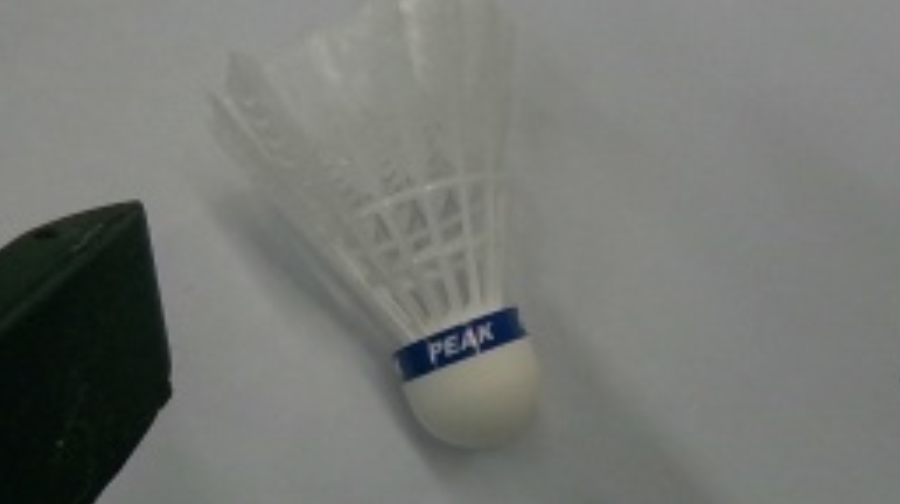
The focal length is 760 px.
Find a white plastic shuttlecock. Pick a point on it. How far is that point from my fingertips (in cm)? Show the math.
Where the fingertips would meet: pixel (542, 285), depth: about 11.2 cm
White plastic shuttlecock: pixel (365, 117), depth: about 13.3 cm
Ahead = object depth - fingertip depth = 13.3 - 11.2 = 2.1 cm
Right of the fingertips: about -2.9 cm
Down from the fingertips: about -2.8 cm
Total distance = sqrt(ahead^2 + right^2 + down^2) = sqrt(2.1^2 + (-2.9)^2 + (-2.8)^2) = 4.5 cm
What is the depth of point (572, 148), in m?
0.185
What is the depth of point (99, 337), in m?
0.076
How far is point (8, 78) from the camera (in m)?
0.197
